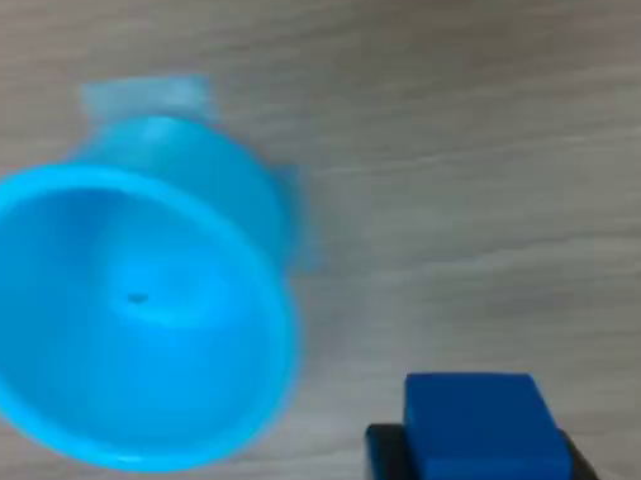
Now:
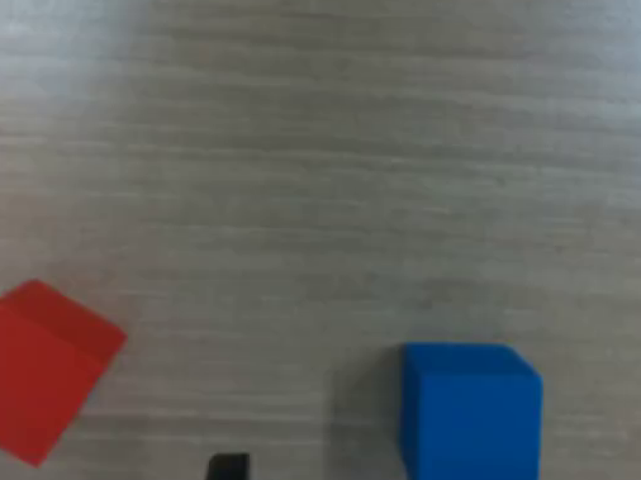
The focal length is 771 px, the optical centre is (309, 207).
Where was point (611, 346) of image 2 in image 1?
out of view
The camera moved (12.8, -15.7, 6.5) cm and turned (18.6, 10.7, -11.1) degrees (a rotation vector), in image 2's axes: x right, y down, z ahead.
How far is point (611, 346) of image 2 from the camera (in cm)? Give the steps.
In image 1: out of view, so can't triangulate
Depth by eye ≈ 18.5 cm
